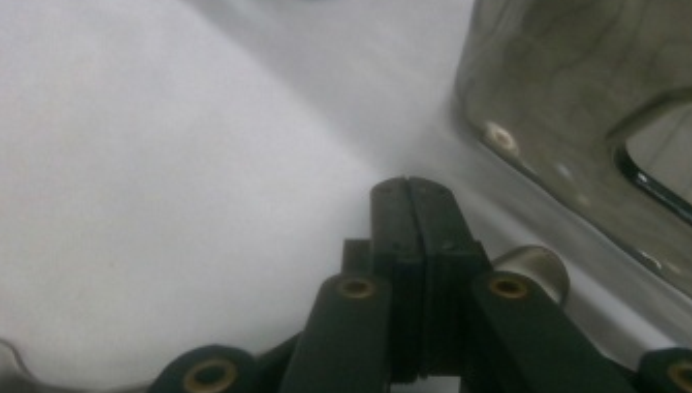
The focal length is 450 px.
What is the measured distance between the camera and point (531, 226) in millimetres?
109

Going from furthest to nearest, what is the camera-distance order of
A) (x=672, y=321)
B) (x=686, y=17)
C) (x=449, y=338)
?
1. (x=672, y=321)
2. (x=449, y=338)
3. (x=686, y=17)

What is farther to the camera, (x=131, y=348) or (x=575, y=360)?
(x=131, y=348)

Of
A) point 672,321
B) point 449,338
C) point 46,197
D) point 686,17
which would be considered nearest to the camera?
point 686,17

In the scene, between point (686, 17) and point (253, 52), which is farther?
point (253, 52)

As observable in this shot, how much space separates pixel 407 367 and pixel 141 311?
0.072 metres

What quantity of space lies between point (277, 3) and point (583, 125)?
9.1 centimetres

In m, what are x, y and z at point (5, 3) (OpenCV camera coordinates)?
(-0.102, -0.058, 0.137)

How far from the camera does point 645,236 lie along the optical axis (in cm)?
9.2

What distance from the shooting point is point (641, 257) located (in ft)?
0.331

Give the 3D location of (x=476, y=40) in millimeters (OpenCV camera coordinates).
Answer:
(24, -28, 80)

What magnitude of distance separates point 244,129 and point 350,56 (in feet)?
0.114

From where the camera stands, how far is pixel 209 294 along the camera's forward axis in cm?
11.3

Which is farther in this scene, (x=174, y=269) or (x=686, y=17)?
(x=174, y=269)

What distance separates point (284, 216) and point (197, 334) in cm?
3.5

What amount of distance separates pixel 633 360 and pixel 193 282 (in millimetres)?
106

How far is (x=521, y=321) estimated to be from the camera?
61 millimetres

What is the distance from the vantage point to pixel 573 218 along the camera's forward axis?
0.354 ft

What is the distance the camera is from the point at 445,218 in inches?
3.23

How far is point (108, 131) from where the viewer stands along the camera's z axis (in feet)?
0.410

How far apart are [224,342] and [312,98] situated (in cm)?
6.6

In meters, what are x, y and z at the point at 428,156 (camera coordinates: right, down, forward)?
(0.021, -0.010, 0.115)

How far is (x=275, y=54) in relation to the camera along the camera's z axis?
0.125m
